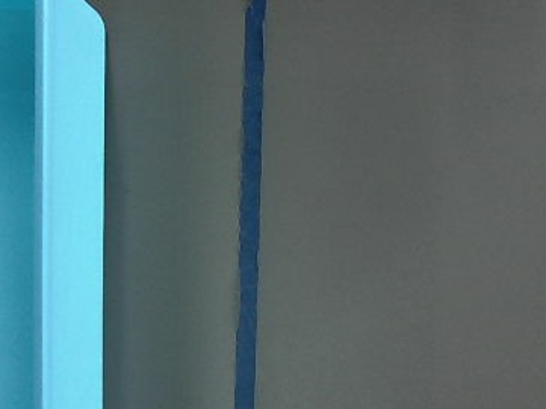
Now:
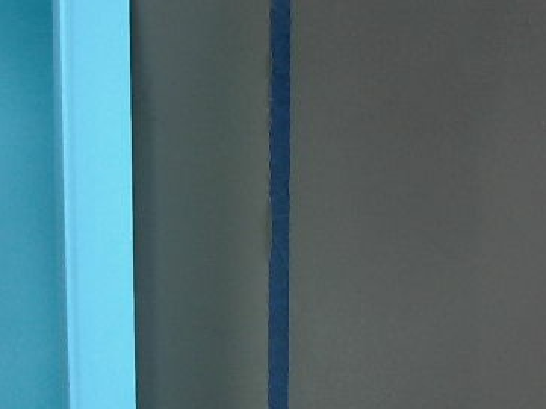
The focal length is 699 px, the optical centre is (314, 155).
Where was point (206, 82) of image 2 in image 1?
[178, 155]
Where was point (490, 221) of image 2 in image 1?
[449, 295]
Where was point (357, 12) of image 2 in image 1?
[327, 92]
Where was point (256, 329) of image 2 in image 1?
[221, 396]
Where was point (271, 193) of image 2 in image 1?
[239, 264]
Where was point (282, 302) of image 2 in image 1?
[247, 370]
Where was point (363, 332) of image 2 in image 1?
[326, 400]
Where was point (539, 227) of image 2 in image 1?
[494, 301]
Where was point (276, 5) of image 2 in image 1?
[248, 83]
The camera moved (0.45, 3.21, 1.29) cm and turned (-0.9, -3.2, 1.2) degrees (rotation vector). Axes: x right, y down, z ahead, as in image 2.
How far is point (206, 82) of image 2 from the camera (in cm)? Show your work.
Same point in image 1: (178, 155)
Lens distortion: small
Corrected for the turn = (178, 155) rotated by (0.9, 3.2, -1.2) degrees = (218, 146)
Shift in y = 146 − 82 = 64 px
Pixels from centre = 146 − 155 = -9 px
Depth = (focal length × move down − pixels from centre × move ahead) / shift = (699 × 3.21 − (-9) × 1.29) / 64 = (2243.79 − (-11.61)) / 64 = 2255.4 / 64 = 35.2 cm
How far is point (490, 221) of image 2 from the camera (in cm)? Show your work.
Same point in image 1: (449, 295)
Lens distortion: small
Corrected for the turn = (449, 295) rotated by (0.9, 3.2, -1.2) degrees = (492, 282)
Shift in y = 282 − 221 = 61 px
Pixels from centre = 282 − 155 = 127 px
Depth = (focal length × move down − pixels from centre × move ahead) / shift = (699 × 3.21 − 127 × 1.29) / 61 = (2243.79 − 163.83) / 61 = 2079.96 / 61 = 34.1 cm
